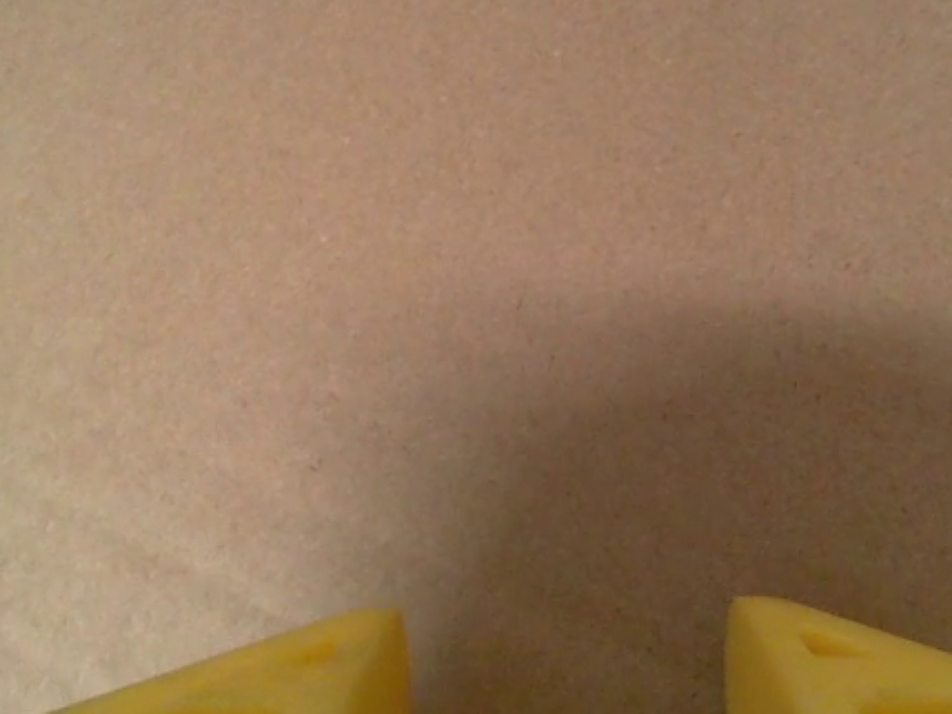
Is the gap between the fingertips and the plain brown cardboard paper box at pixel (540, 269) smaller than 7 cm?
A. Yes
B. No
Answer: A
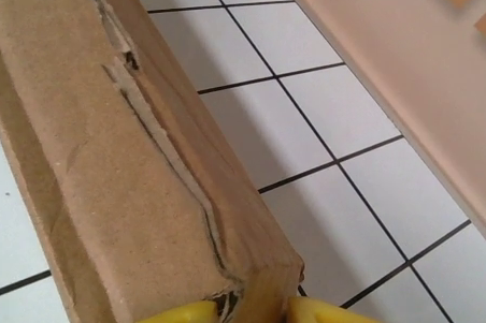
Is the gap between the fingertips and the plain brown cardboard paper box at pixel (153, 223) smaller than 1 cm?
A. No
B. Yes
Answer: A
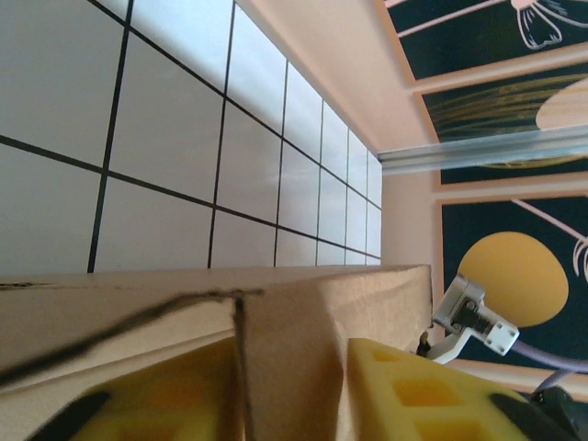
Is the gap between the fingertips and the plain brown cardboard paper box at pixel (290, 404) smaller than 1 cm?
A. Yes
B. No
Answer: B
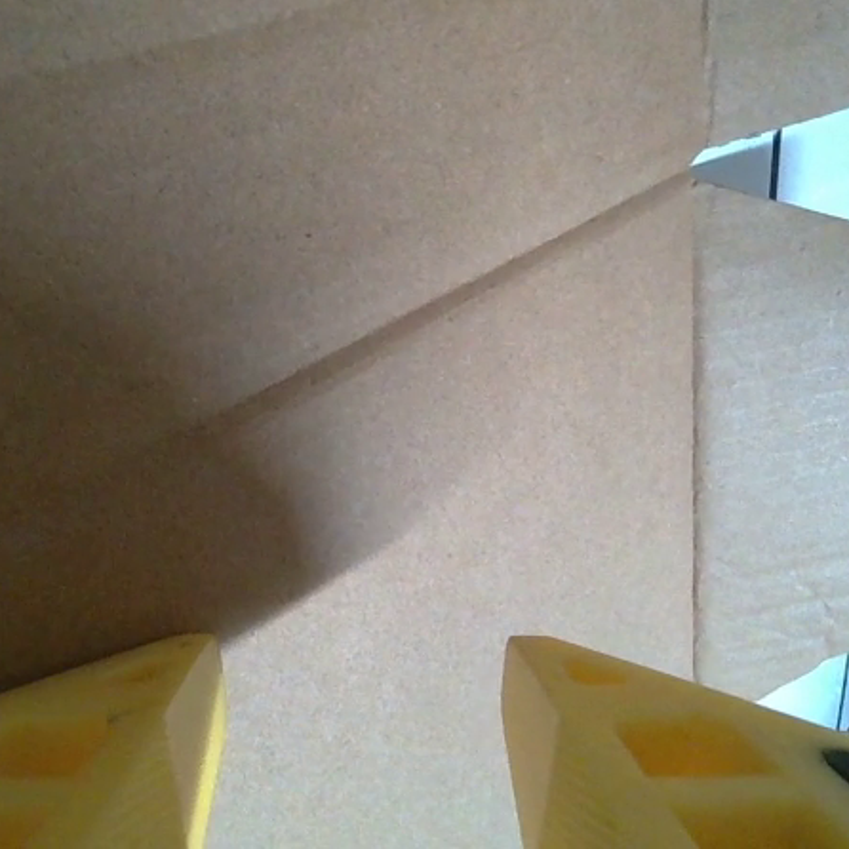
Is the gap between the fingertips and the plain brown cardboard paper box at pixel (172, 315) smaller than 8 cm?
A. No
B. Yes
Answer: B
